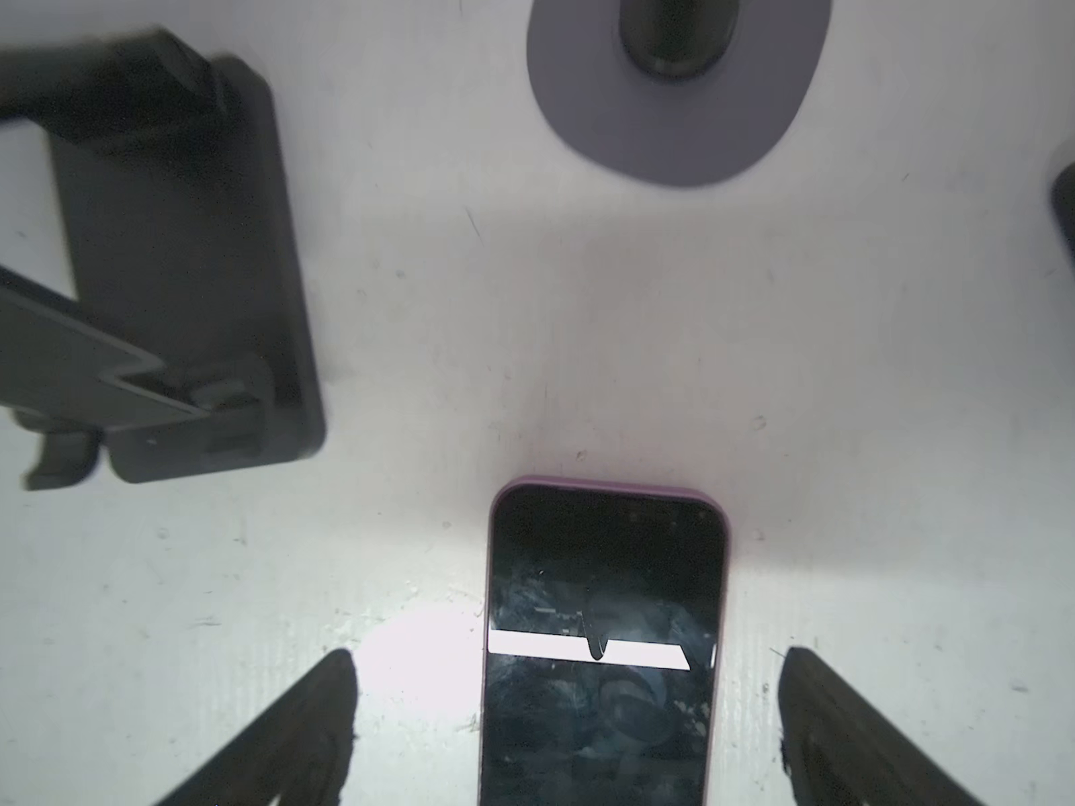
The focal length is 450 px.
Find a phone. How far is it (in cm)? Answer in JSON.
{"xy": [608, 558], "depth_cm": 14.0}
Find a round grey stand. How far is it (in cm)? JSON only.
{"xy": [684, 132], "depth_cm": 13.4}
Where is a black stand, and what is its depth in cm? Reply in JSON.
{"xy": [173, 205], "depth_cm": 14.1}
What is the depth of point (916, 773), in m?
0.060
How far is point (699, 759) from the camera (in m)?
0.140
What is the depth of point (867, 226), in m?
0.132
